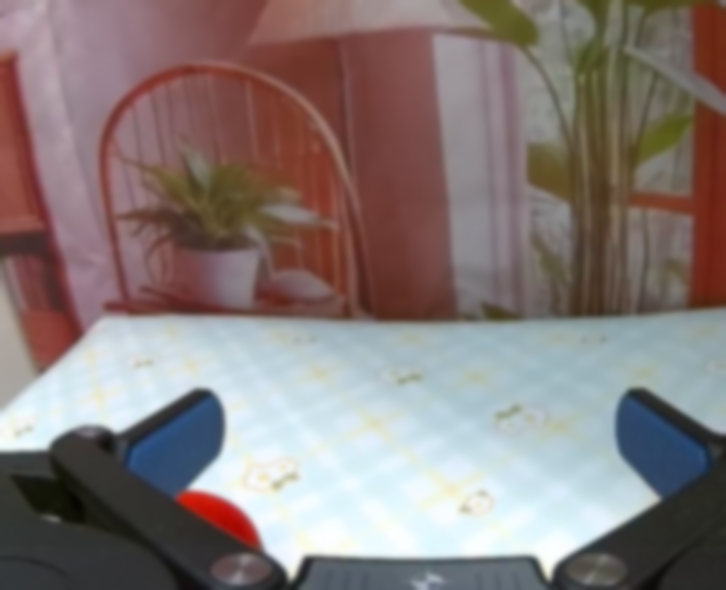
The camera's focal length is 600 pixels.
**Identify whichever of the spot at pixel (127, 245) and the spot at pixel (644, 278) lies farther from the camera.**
The spot at pixel (127, 245)

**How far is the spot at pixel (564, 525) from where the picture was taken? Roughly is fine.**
~37 centimetres

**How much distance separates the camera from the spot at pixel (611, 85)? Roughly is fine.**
~57 centimetres

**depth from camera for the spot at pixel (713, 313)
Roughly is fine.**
~59 centimetres

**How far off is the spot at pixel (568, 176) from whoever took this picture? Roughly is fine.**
~63 centimetres

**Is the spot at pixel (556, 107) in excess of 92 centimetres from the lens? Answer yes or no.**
No

